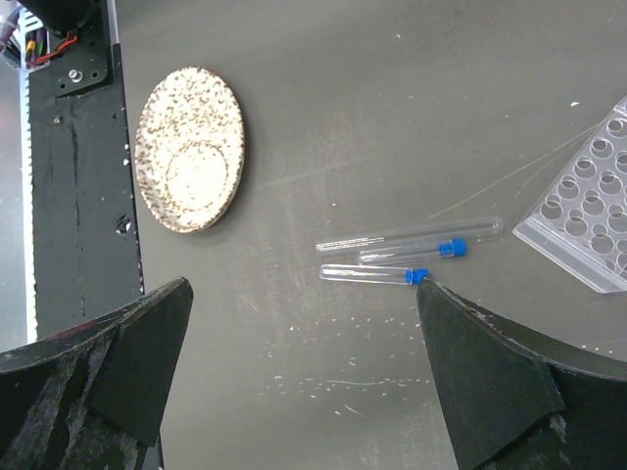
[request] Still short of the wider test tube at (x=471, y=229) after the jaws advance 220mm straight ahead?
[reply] no
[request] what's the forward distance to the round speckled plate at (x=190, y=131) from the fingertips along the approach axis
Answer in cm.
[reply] Something like 23.9cm.
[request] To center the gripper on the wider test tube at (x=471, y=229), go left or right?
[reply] The wider test tube at (x=471, y=229)? right.
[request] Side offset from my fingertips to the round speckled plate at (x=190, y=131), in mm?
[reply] Probably 115mm to the left.
